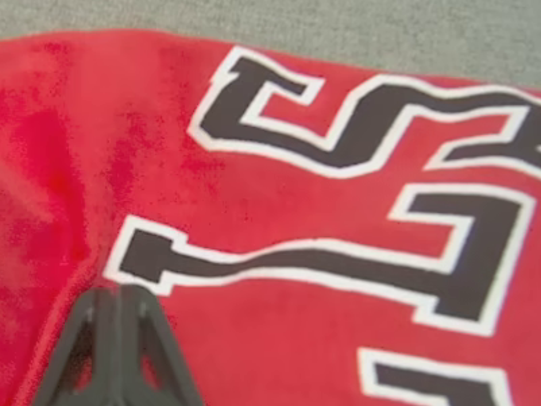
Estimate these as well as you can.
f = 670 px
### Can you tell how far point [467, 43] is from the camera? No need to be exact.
8 in

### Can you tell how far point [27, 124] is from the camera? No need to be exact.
5 in

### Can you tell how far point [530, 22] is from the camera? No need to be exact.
9 in

